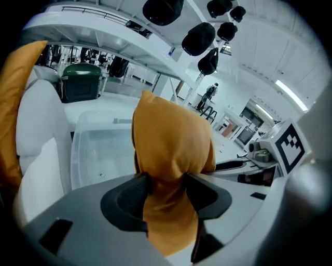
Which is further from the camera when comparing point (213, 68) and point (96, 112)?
point (213, 68)

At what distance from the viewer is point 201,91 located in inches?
149.83

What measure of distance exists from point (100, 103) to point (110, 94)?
28.6 centimetres

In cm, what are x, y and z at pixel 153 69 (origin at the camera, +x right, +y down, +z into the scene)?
(-17.3, -78.3, 77.1)

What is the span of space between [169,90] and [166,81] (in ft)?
0.439

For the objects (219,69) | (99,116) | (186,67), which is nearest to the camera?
(99,116)

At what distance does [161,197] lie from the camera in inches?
3.33

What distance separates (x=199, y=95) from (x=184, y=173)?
446.4 centimetres

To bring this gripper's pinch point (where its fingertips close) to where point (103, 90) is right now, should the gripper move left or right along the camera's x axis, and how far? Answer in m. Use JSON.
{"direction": "left", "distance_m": 0.640}

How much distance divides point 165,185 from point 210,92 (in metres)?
3.928

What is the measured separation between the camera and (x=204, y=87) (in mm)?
3696

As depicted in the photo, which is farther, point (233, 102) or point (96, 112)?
point (233, 102)

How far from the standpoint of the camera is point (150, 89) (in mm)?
1001

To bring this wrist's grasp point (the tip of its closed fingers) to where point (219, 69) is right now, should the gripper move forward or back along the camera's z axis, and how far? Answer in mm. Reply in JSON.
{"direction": "forward", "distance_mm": 2815}

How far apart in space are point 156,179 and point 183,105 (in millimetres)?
699

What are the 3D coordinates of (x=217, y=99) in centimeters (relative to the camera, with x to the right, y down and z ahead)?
(257.2, -182.6, 345.8)

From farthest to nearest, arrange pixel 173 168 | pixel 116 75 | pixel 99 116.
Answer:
1. pixel 116 75
2. pixel 99 116
3. pixel 173 168

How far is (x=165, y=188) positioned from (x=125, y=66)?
191.0 centimetres

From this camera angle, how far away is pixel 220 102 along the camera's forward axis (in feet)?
11.181

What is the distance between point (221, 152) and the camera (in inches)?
56.09

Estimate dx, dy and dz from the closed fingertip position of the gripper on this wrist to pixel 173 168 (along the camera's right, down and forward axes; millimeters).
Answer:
(-1, -16, -27)

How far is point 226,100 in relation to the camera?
10.584 ft

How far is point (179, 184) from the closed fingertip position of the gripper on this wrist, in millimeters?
25

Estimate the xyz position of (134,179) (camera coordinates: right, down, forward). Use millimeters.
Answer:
(-32, 44, 67)

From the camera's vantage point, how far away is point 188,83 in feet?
1.723

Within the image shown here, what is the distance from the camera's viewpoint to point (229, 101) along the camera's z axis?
10.319ft

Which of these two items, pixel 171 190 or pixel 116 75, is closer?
pixel 171 190
